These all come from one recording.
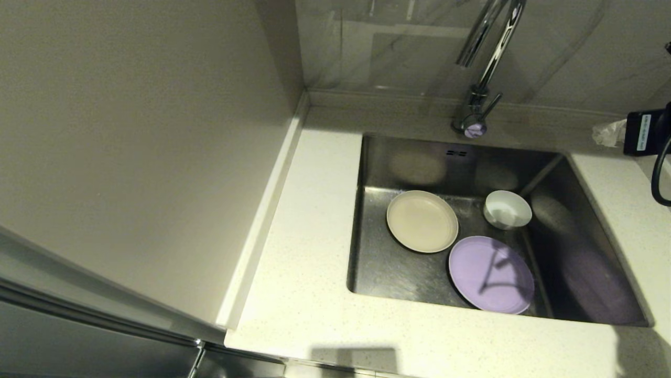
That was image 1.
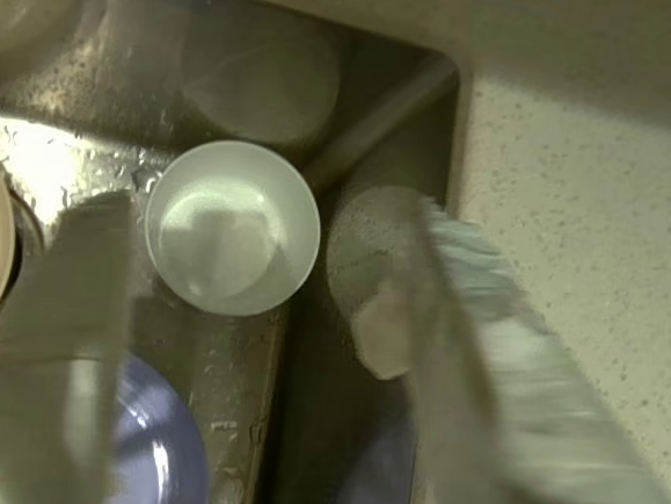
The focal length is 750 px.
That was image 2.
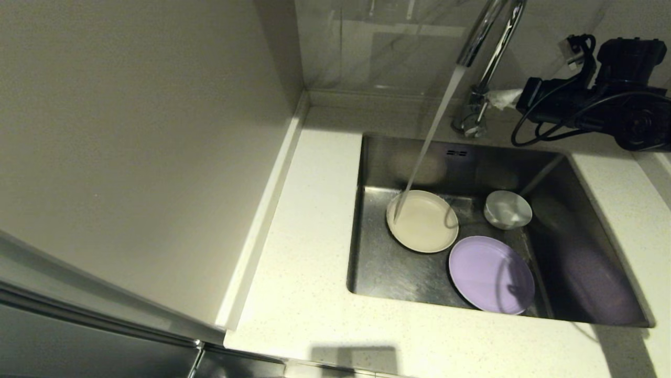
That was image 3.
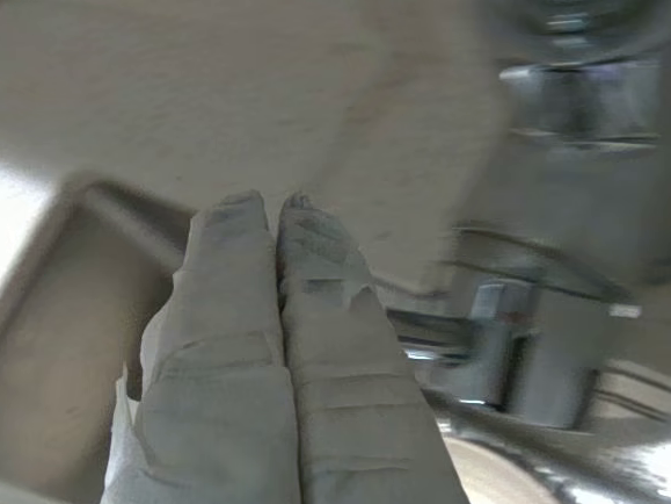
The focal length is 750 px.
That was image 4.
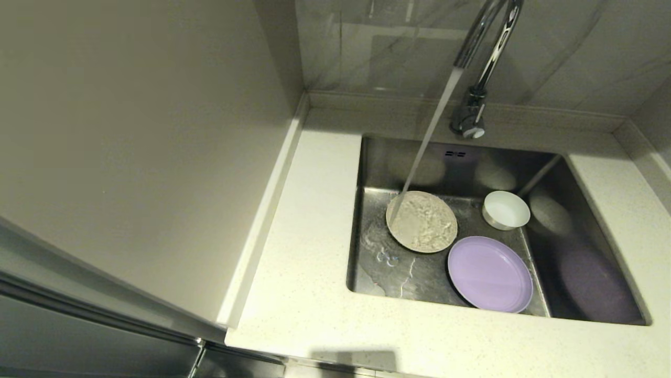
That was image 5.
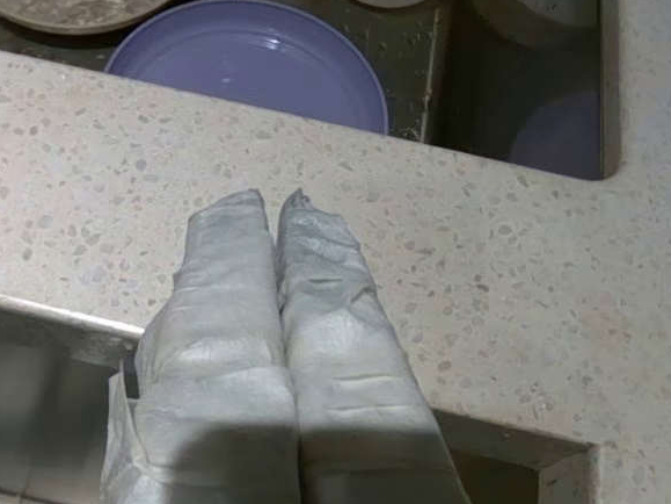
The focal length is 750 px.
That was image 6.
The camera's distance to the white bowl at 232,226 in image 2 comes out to 53.9 cm.
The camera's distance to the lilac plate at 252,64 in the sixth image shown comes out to 55.1 cm.
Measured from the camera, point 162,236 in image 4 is 36.8 cm away.
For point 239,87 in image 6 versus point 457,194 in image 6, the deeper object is point 239,87 in image 6.
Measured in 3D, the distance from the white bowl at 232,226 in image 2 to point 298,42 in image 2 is 17.5 cm.
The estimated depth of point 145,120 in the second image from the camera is 50.1 cm.
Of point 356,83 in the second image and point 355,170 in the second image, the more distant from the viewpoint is point 355,170 in the second image.
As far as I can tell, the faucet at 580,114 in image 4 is 16.7 cm from the camera.
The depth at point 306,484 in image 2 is 45.5 cm.
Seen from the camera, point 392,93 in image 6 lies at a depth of 57.6 cm.
